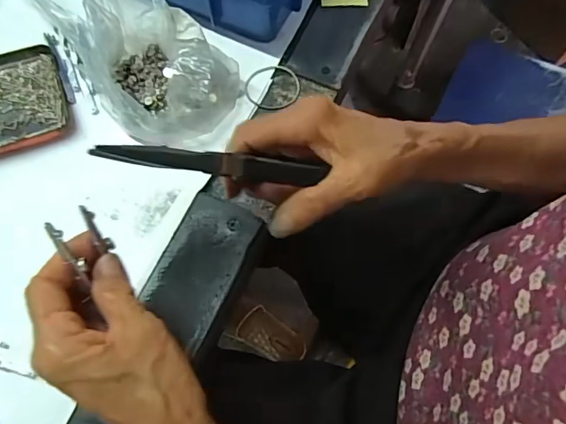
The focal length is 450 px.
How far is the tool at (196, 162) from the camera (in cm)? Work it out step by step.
Opposite edges: (90, 155), (328, 173)
Physical span across the line of sight ≈ 12.0 cm
Span in pixels = sqrt((328 - 90)^2 + (173 - 155)^2) = 239 px
Depth = focal length * physical span / span in pixels = 450 * 12.0 / 239 = 22.6 cm
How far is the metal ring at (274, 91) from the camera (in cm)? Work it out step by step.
Opposite edges: (243, 88), (301, 88)
Physical span across the line of sight ≈ 5.0 cm
Span in pixels = 301 - 243 = 58 px
Depth = focal length * physical span / span in pixels = 450 * 5.0 / 58 = 38.8 cm
